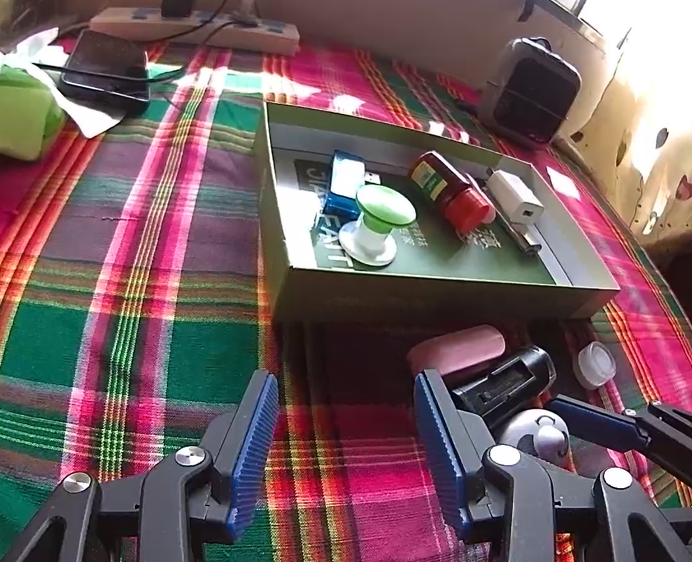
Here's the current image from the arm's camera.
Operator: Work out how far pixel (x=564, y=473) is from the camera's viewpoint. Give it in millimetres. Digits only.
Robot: 72
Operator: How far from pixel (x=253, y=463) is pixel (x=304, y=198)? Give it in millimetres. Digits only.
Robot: 175
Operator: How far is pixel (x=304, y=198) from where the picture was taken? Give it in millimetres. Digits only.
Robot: 232
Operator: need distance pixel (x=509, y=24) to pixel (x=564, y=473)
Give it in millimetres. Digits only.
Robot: 673
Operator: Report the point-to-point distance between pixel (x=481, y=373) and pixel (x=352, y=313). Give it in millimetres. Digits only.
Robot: 65
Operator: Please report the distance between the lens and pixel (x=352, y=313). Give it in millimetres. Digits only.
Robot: 174
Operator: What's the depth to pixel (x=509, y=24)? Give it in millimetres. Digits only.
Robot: 504
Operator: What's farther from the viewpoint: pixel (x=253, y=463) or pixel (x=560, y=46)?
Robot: pixel (x=560, y=46)
